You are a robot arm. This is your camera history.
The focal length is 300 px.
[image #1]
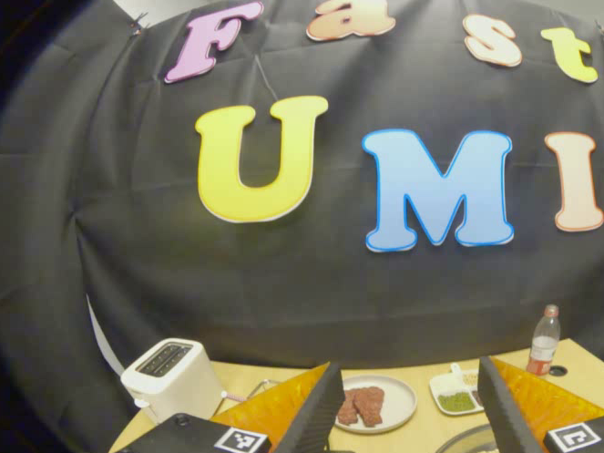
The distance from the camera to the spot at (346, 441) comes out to 42.1 cm.
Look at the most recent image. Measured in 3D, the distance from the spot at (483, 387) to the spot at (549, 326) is 53.8 cm.
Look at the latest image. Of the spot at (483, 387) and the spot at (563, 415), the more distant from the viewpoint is the spot at (483, 387).
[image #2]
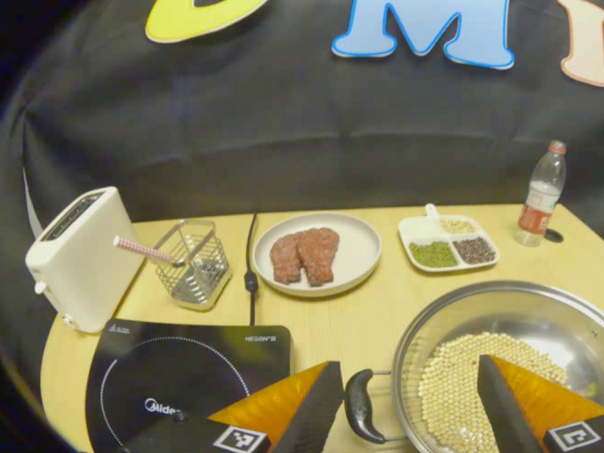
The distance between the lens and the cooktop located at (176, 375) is 26.1 cm.
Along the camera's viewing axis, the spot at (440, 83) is 45.3 cm out.
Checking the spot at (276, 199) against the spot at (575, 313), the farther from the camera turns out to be the spot at (276, 199).
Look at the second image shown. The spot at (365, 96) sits 50.1 cm from the camera.
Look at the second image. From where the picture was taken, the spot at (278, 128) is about 55.8 cm away.
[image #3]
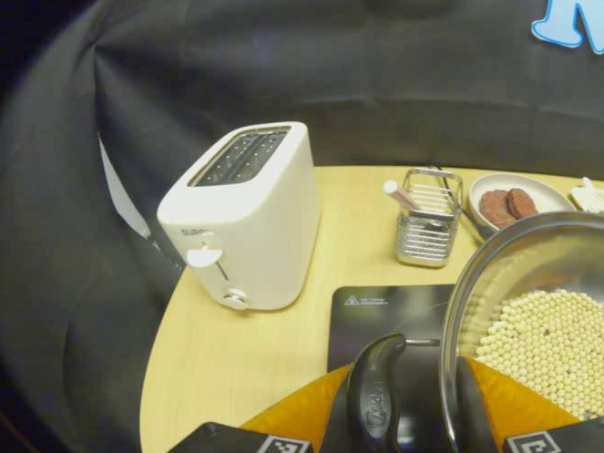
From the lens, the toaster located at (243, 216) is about 24.6 cm away.
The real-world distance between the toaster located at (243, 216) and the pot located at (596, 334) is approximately 31.9 cm.
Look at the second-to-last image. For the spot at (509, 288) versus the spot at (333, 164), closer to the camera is the spot at (509, 288).
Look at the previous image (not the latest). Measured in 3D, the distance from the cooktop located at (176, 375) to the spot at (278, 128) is 49.9 cm.
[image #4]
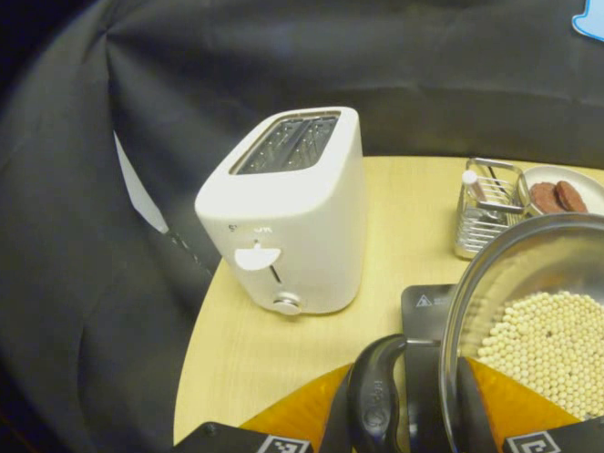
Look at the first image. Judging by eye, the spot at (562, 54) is 54.2 cm from the camera.
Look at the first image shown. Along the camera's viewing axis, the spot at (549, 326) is 41.3 cm out.
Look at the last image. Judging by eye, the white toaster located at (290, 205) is 21.0 cm from the camera.
